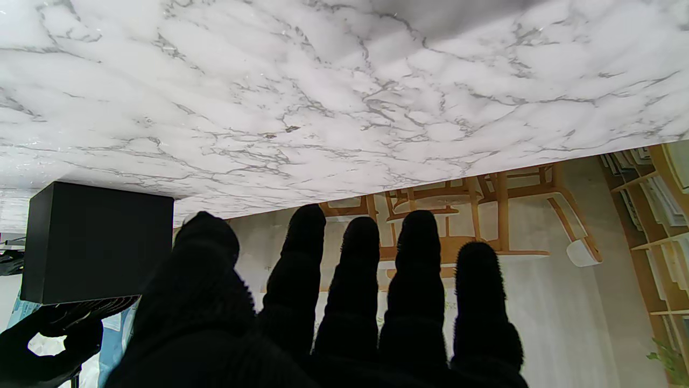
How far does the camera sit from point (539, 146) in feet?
1.066

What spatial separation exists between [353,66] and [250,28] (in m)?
0.061

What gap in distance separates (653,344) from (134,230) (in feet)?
2.769

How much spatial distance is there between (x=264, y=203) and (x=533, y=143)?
42.7 centimetres

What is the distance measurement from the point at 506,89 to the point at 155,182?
1.324ft

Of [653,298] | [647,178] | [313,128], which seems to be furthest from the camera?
[647,178]

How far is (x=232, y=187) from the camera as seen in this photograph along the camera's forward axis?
42.9 cm

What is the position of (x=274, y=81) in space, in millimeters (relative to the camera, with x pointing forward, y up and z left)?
(184, 78, 40)

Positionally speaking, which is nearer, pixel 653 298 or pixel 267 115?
pixel 267 115

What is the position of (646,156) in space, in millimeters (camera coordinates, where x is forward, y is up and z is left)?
(569, 99, -608)

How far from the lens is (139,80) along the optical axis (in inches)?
6.86

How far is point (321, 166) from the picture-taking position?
0.355 m

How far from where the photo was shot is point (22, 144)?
9.78 inches

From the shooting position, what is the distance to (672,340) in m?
0.473

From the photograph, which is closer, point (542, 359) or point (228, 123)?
point (228, 123)

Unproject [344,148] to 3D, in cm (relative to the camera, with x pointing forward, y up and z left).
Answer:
(30.3, 5.9, -0.6)

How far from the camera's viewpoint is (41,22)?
12.9 centimetres

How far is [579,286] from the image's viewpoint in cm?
53.4

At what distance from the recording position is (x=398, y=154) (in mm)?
326

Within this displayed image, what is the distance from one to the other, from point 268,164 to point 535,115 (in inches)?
10.38

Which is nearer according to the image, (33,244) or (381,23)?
(381,23)

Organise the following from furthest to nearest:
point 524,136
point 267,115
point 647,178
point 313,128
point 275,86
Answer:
point 647,178 > point 524,136 > point 313,128 > point 267,115 > point 275,86

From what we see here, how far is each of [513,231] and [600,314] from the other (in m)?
0.195
